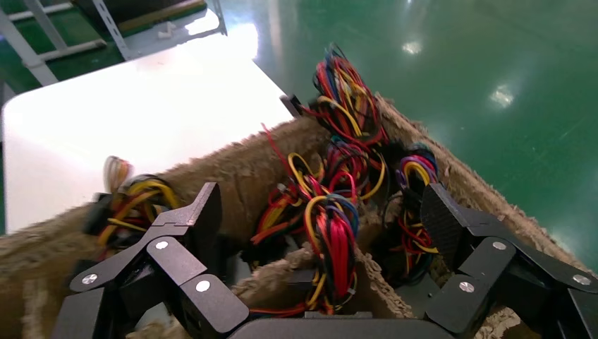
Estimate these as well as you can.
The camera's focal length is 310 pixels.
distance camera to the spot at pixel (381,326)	0.06 meters
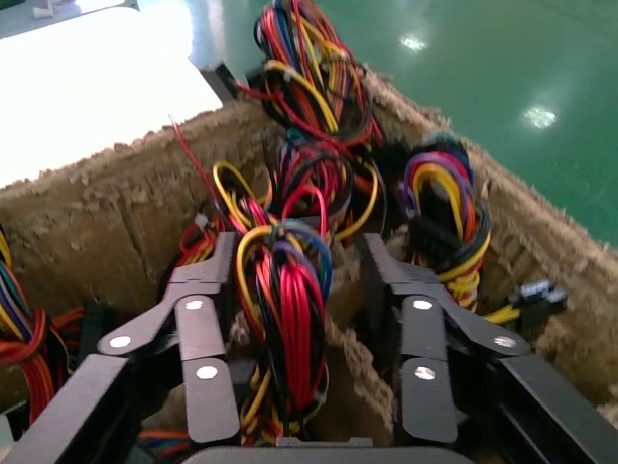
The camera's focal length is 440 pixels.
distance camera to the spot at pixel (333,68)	0.22 meters
